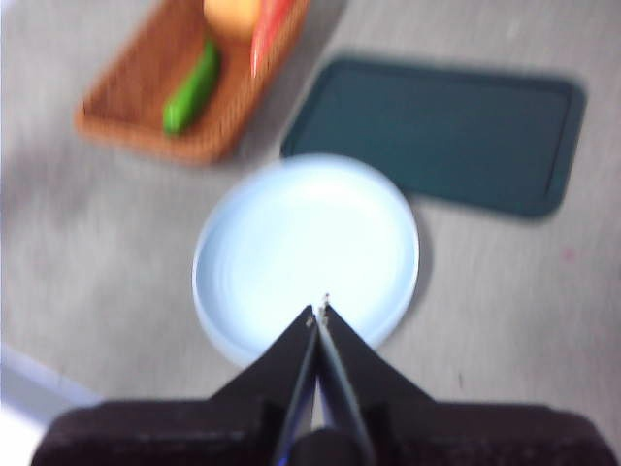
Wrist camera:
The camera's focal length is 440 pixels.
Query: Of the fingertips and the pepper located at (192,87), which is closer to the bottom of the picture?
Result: The fingertips are closer to the bottom edge than the pepper located at (192,87).
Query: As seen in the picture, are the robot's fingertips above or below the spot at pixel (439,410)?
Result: In the picture, the robot's fingertips are above the spot at pixel (439,410).
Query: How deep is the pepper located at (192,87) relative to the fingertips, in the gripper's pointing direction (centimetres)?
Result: 40.3 centimetres or so.
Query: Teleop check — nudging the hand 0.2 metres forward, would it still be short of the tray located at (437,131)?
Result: Yep.
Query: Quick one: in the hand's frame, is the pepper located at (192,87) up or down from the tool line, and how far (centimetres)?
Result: The gripper should go 4.5 centimetres up.
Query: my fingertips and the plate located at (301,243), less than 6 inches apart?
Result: Nope.
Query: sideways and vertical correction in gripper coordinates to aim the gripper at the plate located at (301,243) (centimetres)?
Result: Go 1.6 centimetres left and 8.6 centimetres down.
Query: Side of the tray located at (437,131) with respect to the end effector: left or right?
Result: I'm going with right.
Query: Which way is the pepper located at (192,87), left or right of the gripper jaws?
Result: I'd say left.
